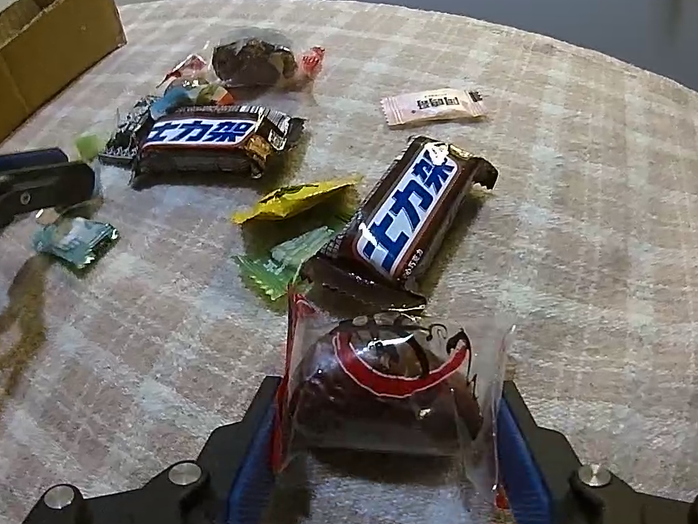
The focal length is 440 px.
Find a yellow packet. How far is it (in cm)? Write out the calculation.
Location: (291, 200)
Opposite edges: (235, 222), (349, 177)
Apparent size = √((349 − 235)² + (222 − 177)²) = 123 px
Actual size ≈ 4.4 cm
Depth = focal length × actual size / apparent size = 440 × 4.4 / 123 = 15.7 cm
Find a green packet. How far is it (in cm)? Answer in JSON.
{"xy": [271, 272], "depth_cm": 15.0}
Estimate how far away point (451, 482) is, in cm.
11.2
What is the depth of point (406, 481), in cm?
11.3
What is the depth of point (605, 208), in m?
0.169
